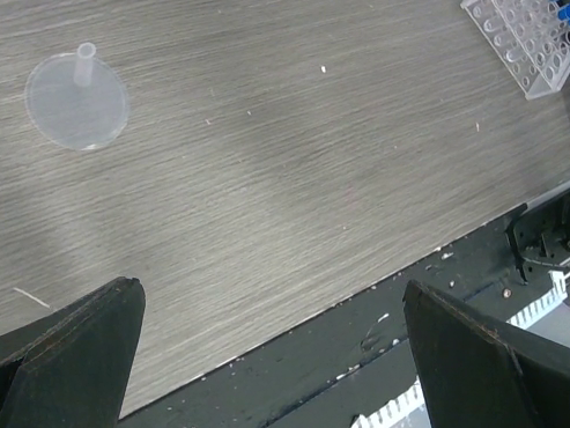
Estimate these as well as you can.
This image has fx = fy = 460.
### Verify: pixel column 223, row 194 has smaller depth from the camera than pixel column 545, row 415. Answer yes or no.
No

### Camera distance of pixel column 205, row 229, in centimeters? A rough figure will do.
34 centimetres

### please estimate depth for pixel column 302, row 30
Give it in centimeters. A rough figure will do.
38 centimetres

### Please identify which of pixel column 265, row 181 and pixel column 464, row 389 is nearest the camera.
Pixel column 464, row 389

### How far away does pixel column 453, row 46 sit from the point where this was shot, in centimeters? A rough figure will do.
45 centimetres

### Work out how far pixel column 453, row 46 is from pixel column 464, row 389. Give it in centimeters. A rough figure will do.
43 centimetres

